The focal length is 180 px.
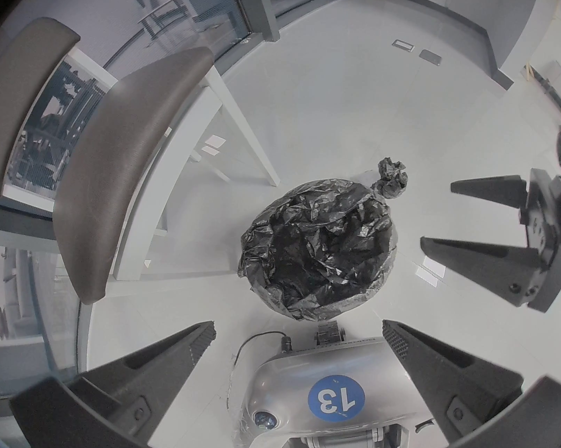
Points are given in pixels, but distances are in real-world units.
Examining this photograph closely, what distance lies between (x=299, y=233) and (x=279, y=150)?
0.420m

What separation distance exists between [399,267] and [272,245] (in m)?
0.412

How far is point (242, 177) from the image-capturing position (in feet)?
2.081

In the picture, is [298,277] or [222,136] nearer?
[298,277]

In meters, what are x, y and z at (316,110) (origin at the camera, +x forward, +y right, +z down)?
(0.628, 0.132, -0.442)

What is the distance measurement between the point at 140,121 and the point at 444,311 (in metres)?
0.802

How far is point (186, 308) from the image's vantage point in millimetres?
583

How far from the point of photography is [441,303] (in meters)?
0.397

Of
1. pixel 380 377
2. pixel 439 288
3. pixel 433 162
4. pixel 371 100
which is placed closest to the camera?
pixel 380 377

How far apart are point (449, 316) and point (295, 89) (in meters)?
1.027

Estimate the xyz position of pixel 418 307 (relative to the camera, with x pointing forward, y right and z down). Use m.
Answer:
(0.415, 0.413, 0.245)

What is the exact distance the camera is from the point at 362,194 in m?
0.275

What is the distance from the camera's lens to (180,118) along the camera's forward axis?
220 mm

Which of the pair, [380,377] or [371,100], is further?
[371,100]

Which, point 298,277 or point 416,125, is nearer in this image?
point 298,277

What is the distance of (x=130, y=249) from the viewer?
0.682 feet

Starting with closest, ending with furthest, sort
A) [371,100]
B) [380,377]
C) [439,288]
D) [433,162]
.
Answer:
[380,377] → [439,288] → [433,162] → [371,100]

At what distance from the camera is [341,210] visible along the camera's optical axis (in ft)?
0.915

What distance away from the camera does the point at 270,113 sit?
0.671 meters

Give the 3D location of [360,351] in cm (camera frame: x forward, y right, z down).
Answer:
(22.6, 12.4, 20.0)

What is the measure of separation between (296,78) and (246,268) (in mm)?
850

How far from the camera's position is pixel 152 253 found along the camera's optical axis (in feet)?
2.197

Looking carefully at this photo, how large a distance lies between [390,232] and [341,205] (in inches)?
3.65
